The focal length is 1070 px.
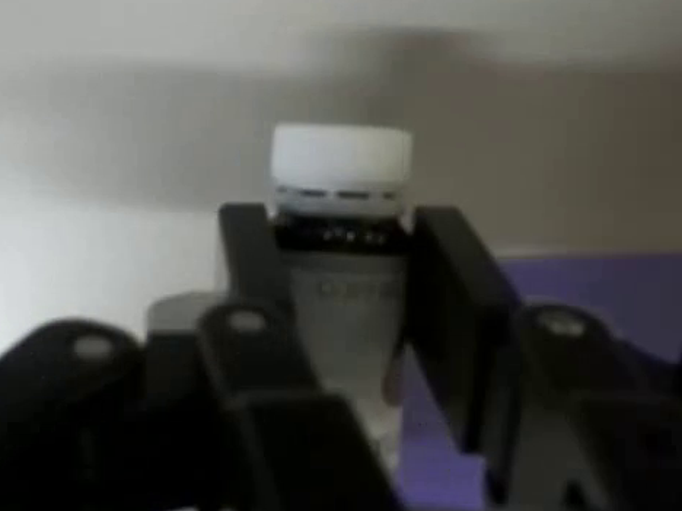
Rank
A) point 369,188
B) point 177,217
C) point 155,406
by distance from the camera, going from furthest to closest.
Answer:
1. point 177,217
2. point 369,188
3. point 155,406

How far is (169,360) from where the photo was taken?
5.04 inches

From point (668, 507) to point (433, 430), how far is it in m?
0.141

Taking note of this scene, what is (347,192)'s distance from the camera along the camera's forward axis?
166mm

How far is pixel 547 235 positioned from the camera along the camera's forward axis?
238 mm

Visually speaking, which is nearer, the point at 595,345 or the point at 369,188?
the point at 595,345

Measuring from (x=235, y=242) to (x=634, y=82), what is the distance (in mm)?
118

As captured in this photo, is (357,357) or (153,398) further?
(357,357)

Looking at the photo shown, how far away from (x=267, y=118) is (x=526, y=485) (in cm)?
11.8

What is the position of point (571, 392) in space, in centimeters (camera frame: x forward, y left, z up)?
(11.7, -2.3, -1.4)

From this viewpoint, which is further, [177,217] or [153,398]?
[177,217]

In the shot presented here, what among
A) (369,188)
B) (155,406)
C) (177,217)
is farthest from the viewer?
(177,217)

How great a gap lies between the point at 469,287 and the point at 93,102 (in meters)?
0.107

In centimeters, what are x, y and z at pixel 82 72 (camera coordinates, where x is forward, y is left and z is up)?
(21.9, 5.4, 3.9)

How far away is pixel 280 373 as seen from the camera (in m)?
0.118

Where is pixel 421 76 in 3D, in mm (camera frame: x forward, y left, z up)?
(230, -17, 38)

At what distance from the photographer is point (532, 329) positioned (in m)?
0.134

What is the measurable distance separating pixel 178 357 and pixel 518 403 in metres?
0.039

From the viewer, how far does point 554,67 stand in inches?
9.21

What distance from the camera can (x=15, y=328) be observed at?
224 mm

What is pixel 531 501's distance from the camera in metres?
0.125

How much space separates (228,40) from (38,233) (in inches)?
2.28

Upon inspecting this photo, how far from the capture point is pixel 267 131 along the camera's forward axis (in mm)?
227
